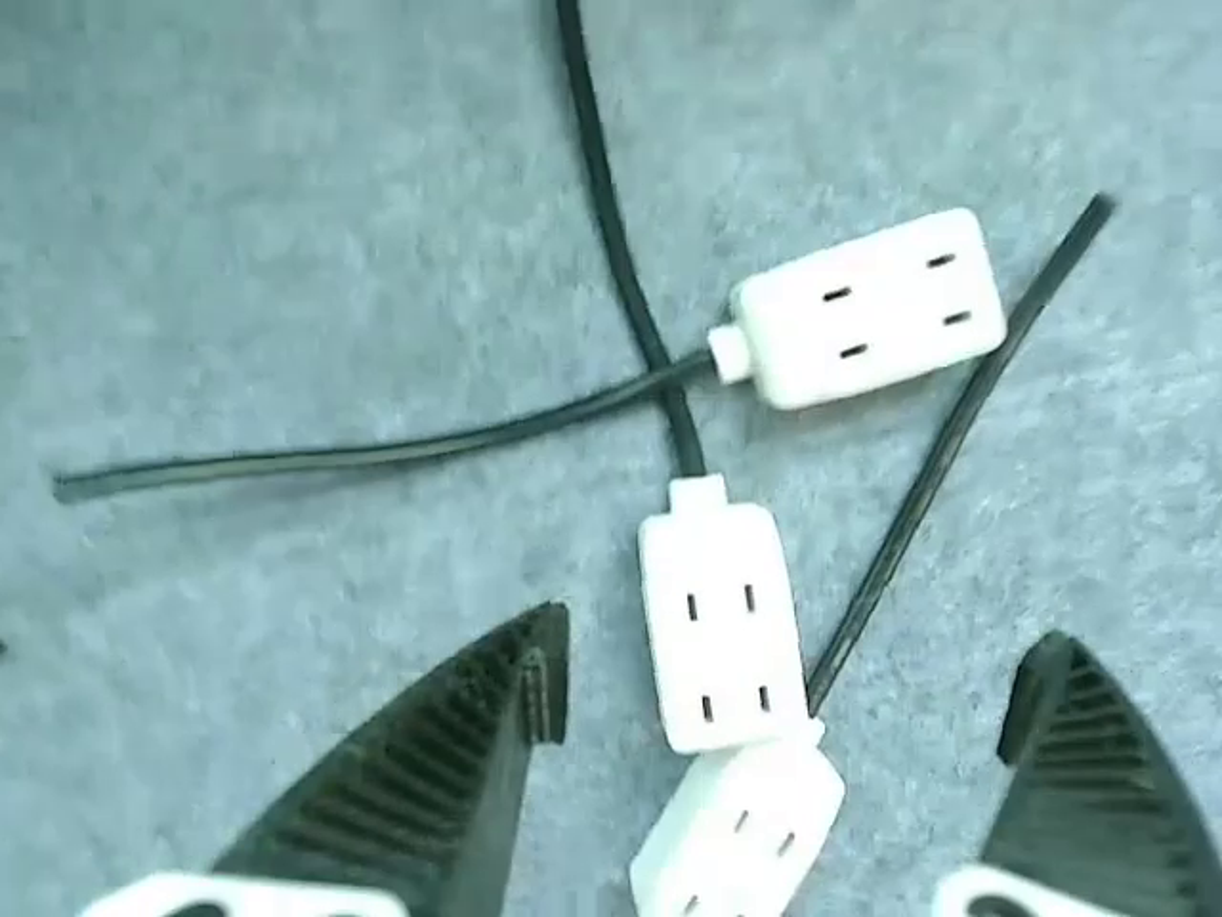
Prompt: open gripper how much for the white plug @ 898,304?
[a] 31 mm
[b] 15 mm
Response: a

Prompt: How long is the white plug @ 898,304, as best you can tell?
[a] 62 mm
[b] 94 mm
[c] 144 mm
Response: a

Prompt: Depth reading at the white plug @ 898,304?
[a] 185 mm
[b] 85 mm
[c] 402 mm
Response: a

